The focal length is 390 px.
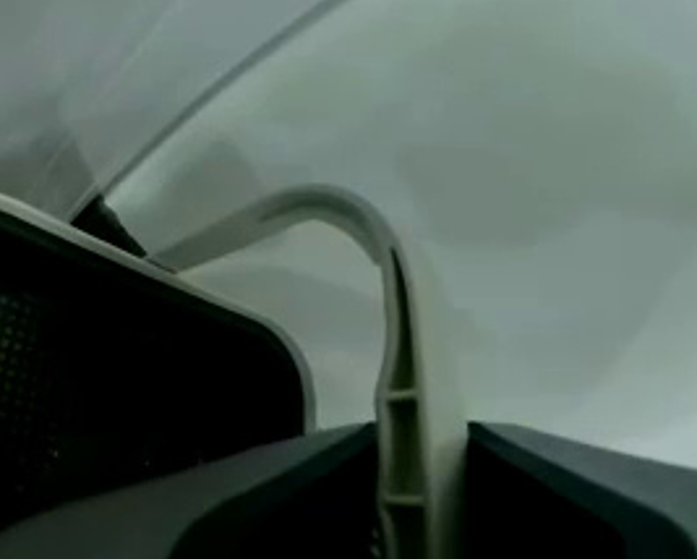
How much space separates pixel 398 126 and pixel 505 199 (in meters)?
0.09

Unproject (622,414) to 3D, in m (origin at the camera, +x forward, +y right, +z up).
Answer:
(0.360, 0.290, -0.157)

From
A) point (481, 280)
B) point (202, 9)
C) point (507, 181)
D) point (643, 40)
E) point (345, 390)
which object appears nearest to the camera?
point (643, 40)

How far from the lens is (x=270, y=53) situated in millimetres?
241

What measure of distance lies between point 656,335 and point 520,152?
0.705 feet

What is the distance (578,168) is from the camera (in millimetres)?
221

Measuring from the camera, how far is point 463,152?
0.802ft

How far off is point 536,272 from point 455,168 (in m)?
0.11

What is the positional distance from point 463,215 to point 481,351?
153 millimetres

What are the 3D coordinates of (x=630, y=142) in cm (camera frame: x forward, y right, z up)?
(19.6, 17.5, 8.3)

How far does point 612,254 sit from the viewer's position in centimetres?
25.1

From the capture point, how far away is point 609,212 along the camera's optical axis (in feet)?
0.76

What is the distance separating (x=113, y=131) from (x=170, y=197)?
0.09 metres

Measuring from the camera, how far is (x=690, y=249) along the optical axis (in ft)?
0.73

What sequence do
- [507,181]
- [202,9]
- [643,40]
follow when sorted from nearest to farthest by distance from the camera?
[643,40] → [202,9] → [507,181]

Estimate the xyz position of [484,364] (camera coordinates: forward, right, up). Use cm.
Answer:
(37.5, 13.2, -8.7)

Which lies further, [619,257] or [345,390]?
[345,390]

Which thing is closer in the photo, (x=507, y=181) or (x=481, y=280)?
(x=507, y=181)

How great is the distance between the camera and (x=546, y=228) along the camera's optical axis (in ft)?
0.85

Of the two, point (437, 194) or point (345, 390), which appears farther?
point (345, 390)

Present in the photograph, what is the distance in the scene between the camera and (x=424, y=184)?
0.889 ft

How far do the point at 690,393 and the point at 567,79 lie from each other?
0.35m

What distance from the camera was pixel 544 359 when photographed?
344 mm
